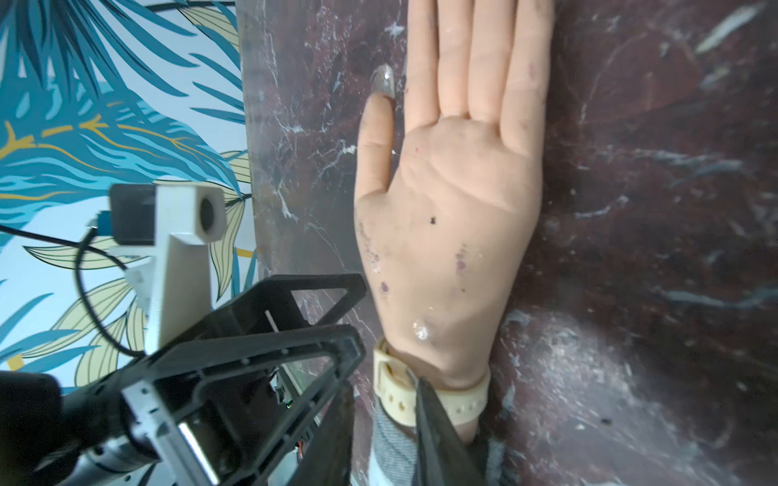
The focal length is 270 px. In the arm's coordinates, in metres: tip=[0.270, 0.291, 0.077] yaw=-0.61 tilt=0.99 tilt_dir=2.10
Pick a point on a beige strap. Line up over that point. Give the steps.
Beige strap: at (393, 387)
Spot straight below the gripper: (439, 368)
Gap right in the image ≈ -0.013 m
Gap up in the image ≈ -0.011 m
Image right, in the arm's axes = (cos(yaw), sin(yaw)) = (cos(-0.61), sin(-0.61)) = (0.820, -0.573)
Image up, in the arm's axes = (-sin(yaw), cos(yaw)) = (0.573, 0.820)
Move = gap right × image right + gap up × image up = -0.013 × (0.820, -0.573) + (-0.011) × (0.573, 0.820) = (-0.017, -0.002) m
New position = tip + move = (0.270, 0.291) + (-0.017, -0.002) = (0.253, 0.289) m
Length of the move = √((-0.017)² + (-0.002)²) = 0.017 m
Lined up already (within 0.02 m)? 0.017 < 0.02, so yes
